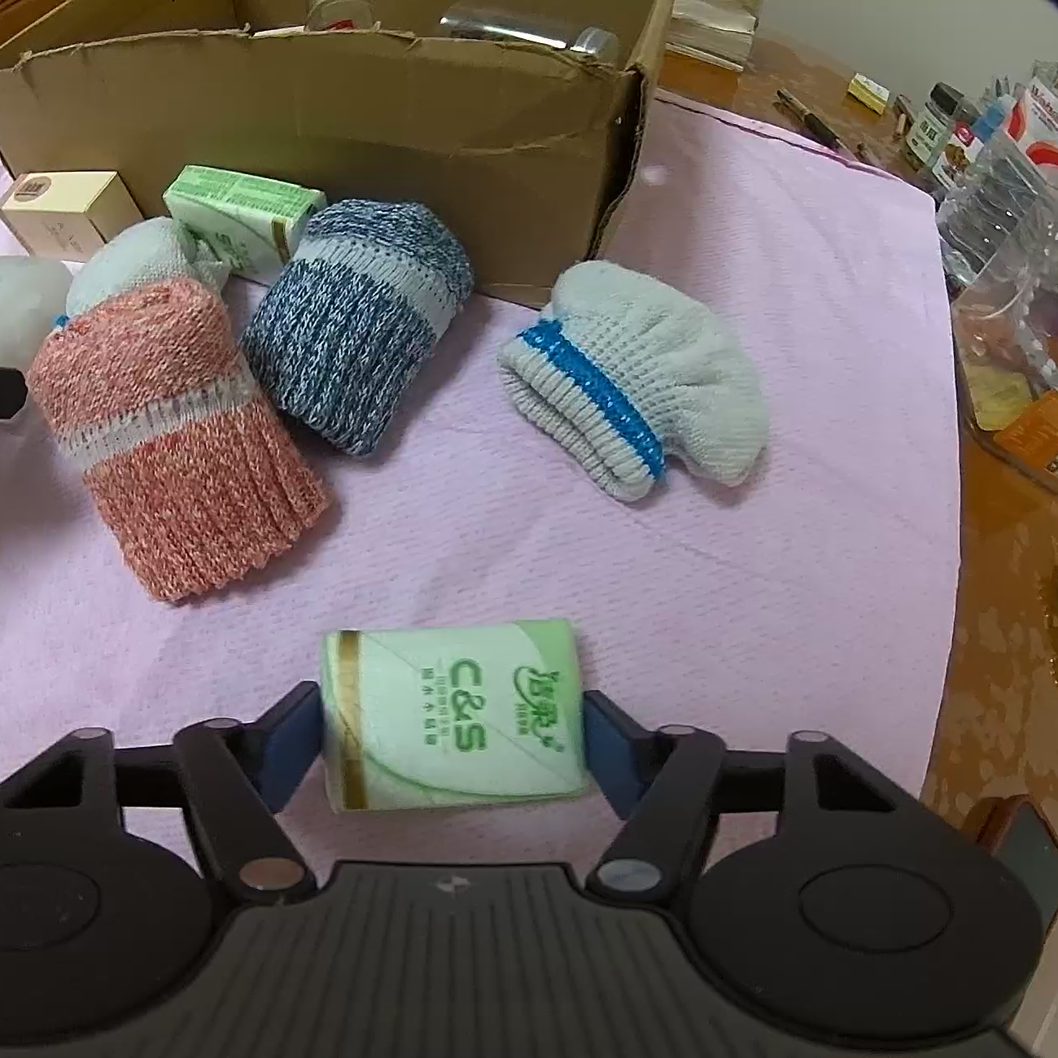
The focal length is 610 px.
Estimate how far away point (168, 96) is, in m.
0.14
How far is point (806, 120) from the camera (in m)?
0.28
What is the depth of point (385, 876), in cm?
5.7
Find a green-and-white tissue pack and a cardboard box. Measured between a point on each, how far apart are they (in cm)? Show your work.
Green-and-white tissue pack: at (434, 718), depth ≈ 12.7 cm
Cardboard box: at (520, 141), depth ≈ 13.5 cm
Difference in the image plane ≈ 14.9 cm
Depth difference = 13.5 - 12.7 = 0.8 cm
Straight-line distance = √(difference in the image plane² + depth difference²) = √(14.9² + 0.8²) = 14.9 cm
